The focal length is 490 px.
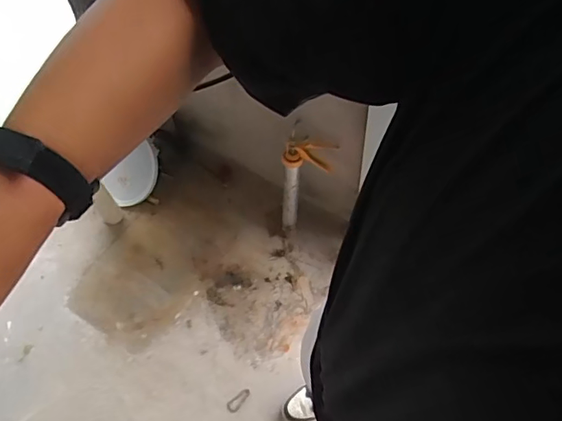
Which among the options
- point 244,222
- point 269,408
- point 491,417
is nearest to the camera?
point 491,417

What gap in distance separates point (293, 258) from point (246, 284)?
0.646 ft

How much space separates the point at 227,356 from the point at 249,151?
0.784m

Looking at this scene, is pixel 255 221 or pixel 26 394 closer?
pixel 26 394

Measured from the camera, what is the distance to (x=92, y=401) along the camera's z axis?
158.2 centimetres

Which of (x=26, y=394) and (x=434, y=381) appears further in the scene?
(x=26, y=394)

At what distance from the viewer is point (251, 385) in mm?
1580

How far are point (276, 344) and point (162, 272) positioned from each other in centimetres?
50.8

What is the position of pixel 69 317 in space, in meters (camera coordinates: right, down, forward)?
(-0.734, 0.370, 1.710)

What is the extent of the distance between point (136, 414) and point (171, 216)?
705 millimetres

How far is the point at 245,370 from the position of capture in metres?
1.607

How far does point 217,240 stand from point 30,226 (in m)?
1.610

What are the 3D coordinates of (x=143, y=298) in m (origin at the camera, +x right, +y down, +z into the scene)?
(-0.493, 0.318, 1.768)

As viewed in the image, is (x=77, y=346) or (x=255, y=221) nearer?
(x=77, y=346)

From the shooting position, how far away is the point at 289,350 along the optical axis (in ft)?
5.342

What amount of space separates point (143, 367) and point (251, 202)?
28.68 inches

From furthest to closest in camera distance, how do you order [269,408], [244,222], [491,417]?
[244,222] > [269,408] > [491,417]

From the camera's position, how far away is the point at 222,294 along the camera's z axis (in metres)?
1.753

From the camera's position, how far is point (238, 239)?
189.0 centimetres

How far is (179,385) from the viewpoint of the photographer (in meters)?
1.592

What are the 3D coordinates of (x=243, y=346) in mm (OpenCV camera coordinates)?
(-126, 457, 1652)

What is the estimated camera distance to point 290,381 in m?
1.570

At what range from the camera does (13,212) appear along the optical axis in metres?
0.284
